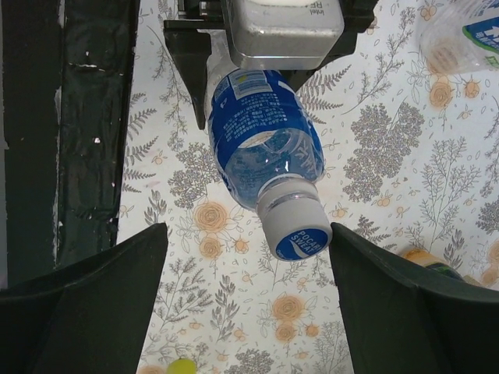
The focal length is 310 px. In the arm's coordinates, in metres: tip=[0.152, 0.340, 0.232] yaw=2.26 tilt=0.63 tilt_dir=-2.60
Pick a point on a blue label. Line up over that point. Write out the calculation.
Blue label: pixel (304, 243)
Going straight down, the gripper lands at: (230, 160)
Gap right in the picture ~ 0.022 m
Gap up in the picture ~ 0.001 m
Picture right, in the arm's axes = (cos(yaw), sin(yaw)) = (cos(2.26), sin(2.26)) = (-0.636, 0.772)
Picture up, in the arm's axes = (-sin(yaw), cos(yaw)) = (-0.772, -0.636)
Move = gap right * picture right + gap up * picture up = 0.022 * (-0.636, 0.772) + 0.001 * (-0.772, -0.636) = (-0.015, 0.016) m
Target = tip + move = (0.152, 0.340) + (-0.015, 0.016) = (0.137, 0.356) m
Distance to move = sqrt((-0.015)**2 + 0.016**2) = 0.022 m
Already lined up (within 0.02 m)? 0.022 >= 0.02, so no
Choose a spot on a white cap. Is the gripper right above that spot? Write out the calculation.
White cap: pixel (295, 222)
Going straight down, the gripper lands at: (230, 160)
Gap right in the picture ~ 0.017 m
Gap up in the picture ~ 0.012 m, after correcting for the viewing angle (in raw pixels, the point is below the landing spot)
Picture right, in the arm's axes = (cos(yaw), sin(yaw)) = (cos(2.26), sin(2.26)) = (-0.636, 0.772)
Picture up, in the arm's axes = (-sin(yaw), cos(yaw)) = (-0.772, -0.636)
Move = gap right * picture right + gap up * picture up = 0.017 * (-0.636, 0.772) + 0.012 * (-0.772, -0.636) = (-0.020, 0.005) m
Target = tip + move = (0.152, 0.340) + (-0.020, 0.005) = (0.132, 0.345) m
Distance to move = sqrt((-0.020)**2 + 0.005**2) = 0.021 m
Lined up (within 0.02 m)? 0.021 >= 0.02, so no
